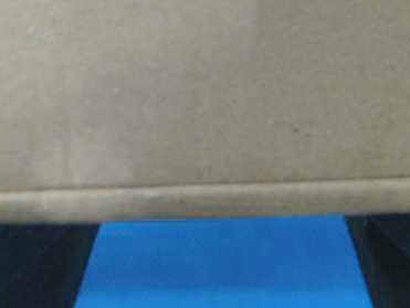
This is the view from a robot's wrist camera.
Operator: Find the depth of the box at 221,15.
Robot: around 8.4 cm
Operator: Assess if the surface at 175,83 is at a larger distance from the camera than the surface at 262,228.
Robot: no
Operator: What's the depth of the surface at 188,300 in this frame?
Robot: around 21.2 cm
Operator: At what distance from the camera does the surface at 369,72 appear?
Robot: around 8.7 cm
Operator: Which is nearest the camera out of the surface at 122,238 and the surface at 205,147?
Robot: the surface at 205,147
Operator: How far does the surface at 370,123 lie from the point of view of this shot?
Robot: around 9.0 cm
